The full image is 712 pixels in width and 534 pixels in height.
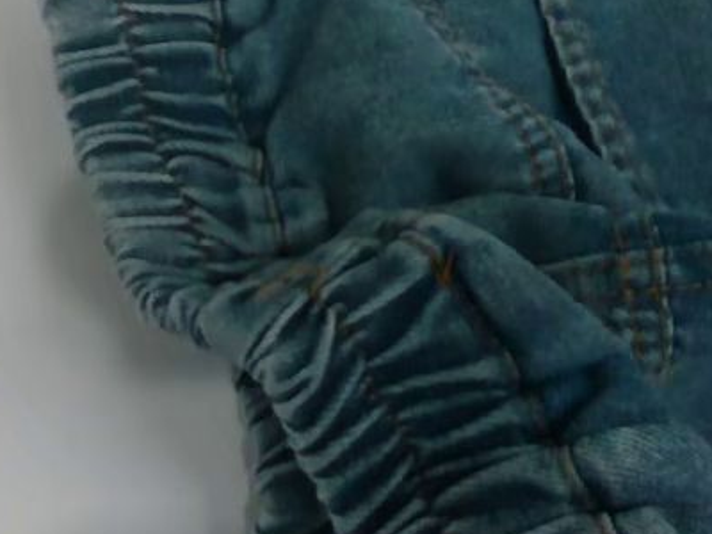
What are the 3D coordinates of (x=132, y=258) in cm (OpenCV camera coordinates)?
(-5.2, -0.2, 24.7)

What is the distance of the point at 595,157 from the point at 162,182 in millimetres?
100

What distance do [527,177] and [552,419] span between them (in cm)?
5.9

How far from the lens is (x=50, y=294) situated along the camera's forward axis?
0.250 m

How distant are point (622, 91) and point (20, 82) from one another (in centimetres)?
15.3

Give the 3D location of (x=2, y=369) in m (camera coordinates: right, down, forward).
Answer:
(-0.080, 0.023, 0.243)

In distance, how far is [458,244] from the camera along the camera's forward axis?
219 mm

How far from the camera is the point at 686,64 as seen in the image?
28.8 cm

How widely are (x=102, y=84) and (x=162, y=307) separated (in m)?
0.058

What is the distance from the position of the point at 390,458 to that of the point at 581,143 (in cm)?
9.1

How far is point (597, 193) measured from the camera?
24.9 centimetres

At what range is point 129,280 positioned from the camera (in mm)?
245

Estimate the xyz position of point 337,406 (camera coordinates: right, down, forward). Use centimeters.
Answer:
(-0.4, 2.7, 21.4)

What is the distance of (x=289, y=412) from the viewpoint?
21.5 cm

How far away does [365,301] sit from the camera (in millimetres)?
218

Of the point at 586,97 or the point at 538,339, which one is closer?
the point at 538,339

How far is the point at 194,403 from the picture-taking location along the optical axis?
24.6cm

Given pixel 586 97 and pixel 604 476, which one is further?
pixel 586 97

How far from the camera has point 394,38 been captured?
262mm

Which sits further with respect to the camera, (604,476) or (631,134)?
(631,134)

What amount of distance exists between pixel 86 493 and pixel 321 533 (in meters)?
0.054
